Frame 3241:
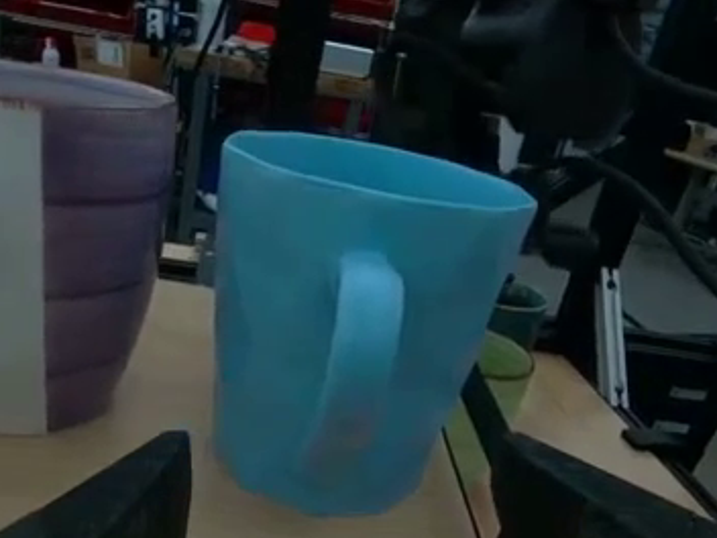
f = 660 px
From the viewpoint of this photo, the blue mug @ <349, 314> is 14 centimetres away.
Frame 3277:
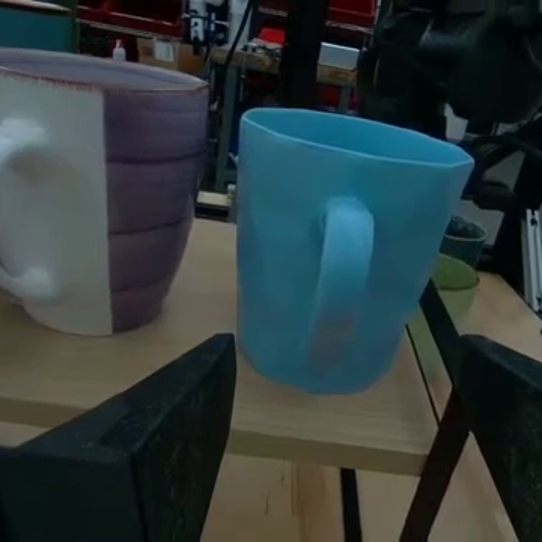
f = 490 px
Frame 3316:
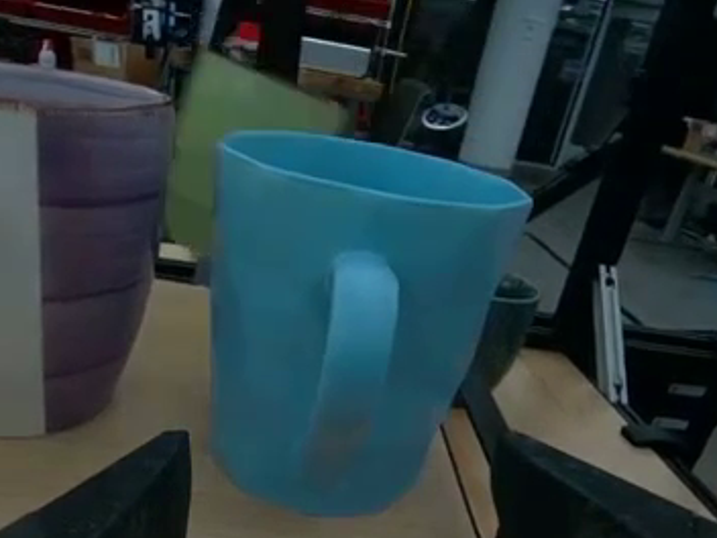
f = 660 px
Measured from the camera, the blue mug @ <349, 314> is 14 centimetres away.
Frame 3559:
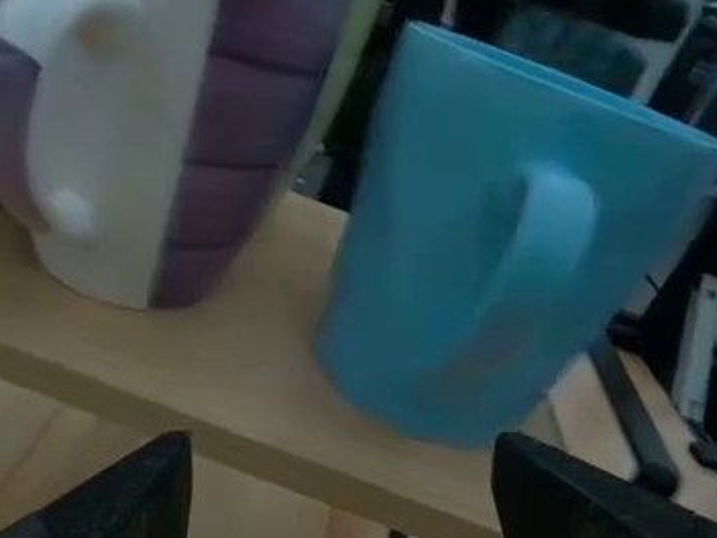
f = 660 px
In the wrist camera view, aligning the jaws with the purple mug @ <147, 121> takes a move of 5 centimetres to the left and 5 centimetres up.
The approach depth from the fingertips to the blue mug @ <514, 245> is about 3 centimetres.
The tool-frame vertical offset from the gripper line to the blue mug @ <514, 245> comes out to 3 centimetres up.
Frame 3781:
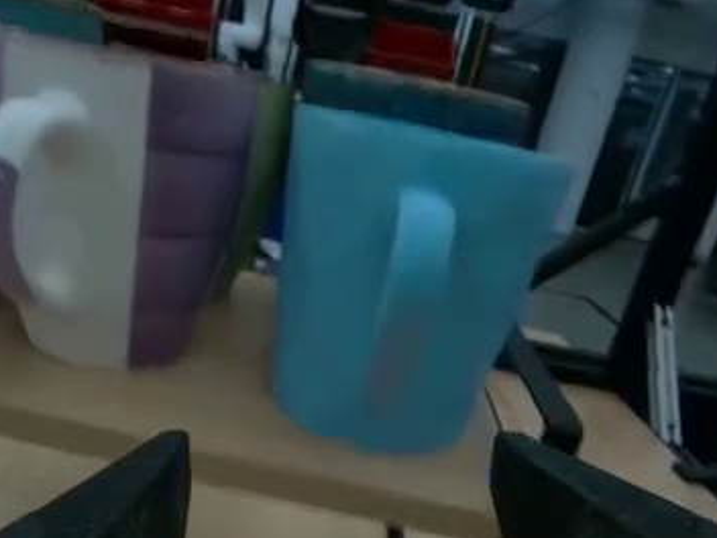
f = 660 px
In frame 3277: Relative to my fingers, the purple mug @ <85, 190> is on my left.
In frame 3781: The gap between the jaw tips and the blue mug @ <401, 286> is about 7 centimetres.
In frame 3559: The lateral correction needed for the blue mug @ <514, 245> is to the right.
